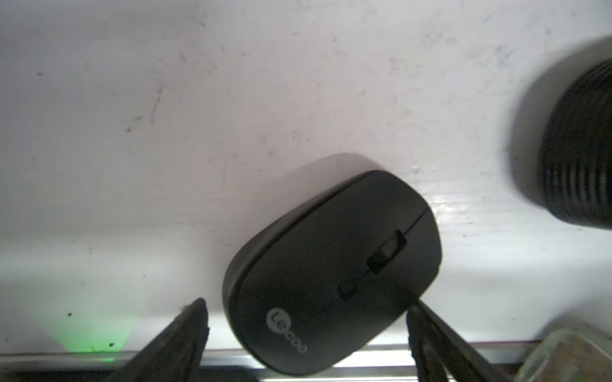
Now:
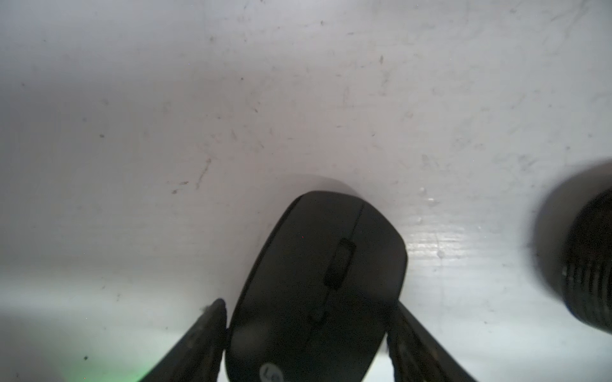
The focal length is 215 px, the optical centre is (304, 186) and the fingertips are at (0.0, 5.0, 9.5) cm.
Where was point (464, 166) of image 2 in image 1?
[436, 66]
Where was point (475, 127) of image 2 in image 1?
[445, 19]
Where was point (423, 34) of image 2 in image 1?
out of view
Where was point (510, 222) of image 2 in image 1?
[487, 125]
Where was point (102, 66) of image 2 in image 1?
out of view
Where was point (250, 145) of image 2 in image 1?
[201, 66]
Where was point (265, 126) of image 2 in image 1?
[217, 44]
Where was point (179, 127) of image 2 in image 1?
[121, 54]
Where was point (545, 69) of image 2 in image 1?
out of view
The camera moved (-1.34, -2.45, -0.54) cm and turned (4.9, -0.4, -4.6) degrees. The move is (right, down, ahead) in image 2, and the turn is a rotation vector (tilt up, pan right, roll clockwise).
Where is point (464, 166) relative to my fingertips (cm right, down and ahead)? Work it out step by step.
Same point in image 1: (436, 66)
Lens distortion: small
Corrected for the turn = (436, 66) rotated by (-4.9, 0.4, 4.6) degrees = (441, 99)
Shift in y = 99 - 166 = -67 px
Pixels from centre = 99 - 186 = -87 px
Depth = (focal length · move down - pixels from centre · move ahead) / shift = (215 · (-2.45) - (-87) · (-0.54)) / (-67) = (-526.75 - 46.98) / (-67) = -573.73 / (-67) = 8.6 cm
Right of the camera = (x - centre x) · depth / focal length = (464 - 304) · 8.6 / 215 = 6.4 cm
Down from the camera = (y - centre y) · depth / focal length = (166 - 186) · 8.6 / 215 = -0.8 cm
From the fingertips = (right, down, depth) - fingertips = (6.4, -0.8, 8.6) - (0.0, 5.0, 9.5) = (6.4, -5.8, -0.9) cm
Is that point where the fingertips would close? no
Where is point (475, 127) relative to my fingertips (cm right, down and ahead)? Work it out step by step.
Same point in image 1: (445, 19)
Lens distortion: small
Corrected for the turn = (445, 19) rotated by (-4.9, 0.4, 4.6) degrees = (451, 57)
Shift in y = 57 - 127 = -70 px
Pixels from centre = 57 - 186 = -129 px
Depth = (focal length · move down - pixels from centre · move ahead) / shift = (215 · (-2.45) - (-129) · (-0.54)) / (-70) = (-526.75 - 69.66) / (-70) = -596.41 / (-70) = 8.5 cm
Right of the camera = (x - centre x) · depth / focal length = (475 - 304) · 8.5 / 215 = 6.8 cm
Down from the camera = (y - centre y) · depth / focal length = (127 - 186) · 8.5 / 215 = -2.3 cm
From the fingertips = (right, down, depth) - fingertips = (6.8, -2.3, 8.5) - (0.0, 5.0, 9.5) = (6.8, -7.3, -1.0) cm
Is that point where the fingertips would close? no
